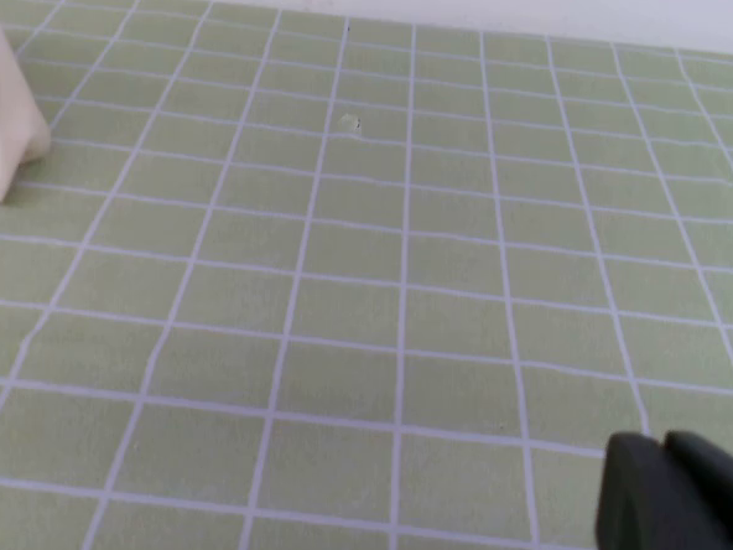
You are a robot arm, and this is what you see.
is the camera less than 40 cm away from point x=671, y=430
Yes
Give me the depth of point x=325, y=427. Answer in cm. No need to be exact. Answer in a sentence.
Point x=325, y=427 has a depth from the camera of 28 cm.
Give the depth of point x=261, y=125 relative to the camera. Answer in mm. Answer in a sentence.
Seen from the camera, point x=261, y=125 lies at a depth of 410 mm.
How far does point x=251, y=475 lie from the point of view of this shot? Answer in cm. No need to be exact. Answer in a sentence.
Relative to the camera, point x=251, y=475 sits at a depth of 26 cm.
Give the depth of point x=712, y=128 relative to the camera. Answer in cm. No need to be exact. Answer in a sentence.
Point x=712, y=128 appears at a camera distance of 49 cm.
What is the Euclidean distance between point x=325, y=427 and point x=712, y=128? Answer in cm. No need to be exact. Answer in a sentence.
Going straight from point x=325, y=427 to point x=712, y=128 covers 35 cm.
